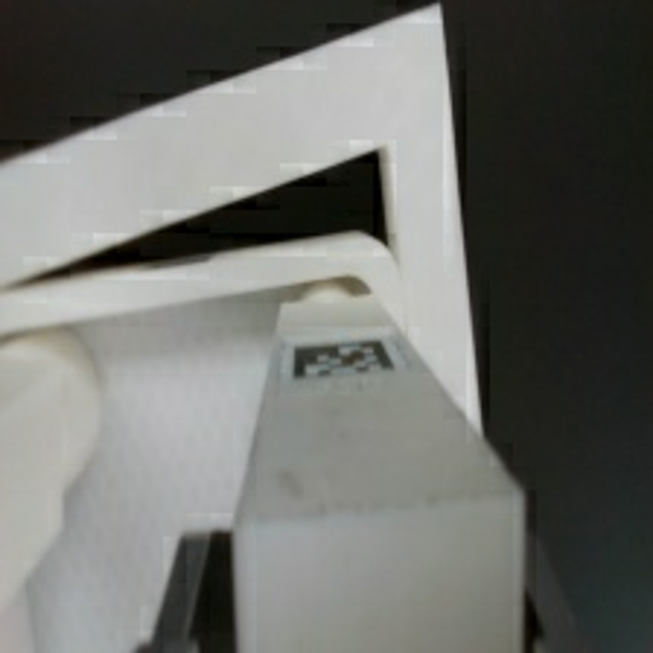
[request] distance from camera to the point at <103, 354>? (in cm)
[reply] ~17.8cm.
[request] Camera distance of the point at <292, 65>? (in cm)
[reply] ~14.4cm.
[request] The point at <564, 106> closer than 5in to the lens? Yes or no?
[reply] No.
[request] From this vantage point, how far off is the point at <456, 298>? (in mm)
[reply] ~150mm.
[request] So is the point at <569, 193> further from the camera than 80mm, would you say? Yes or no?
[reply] Yes.
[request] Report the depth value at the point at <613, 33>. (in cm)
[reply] ~17.0cm.
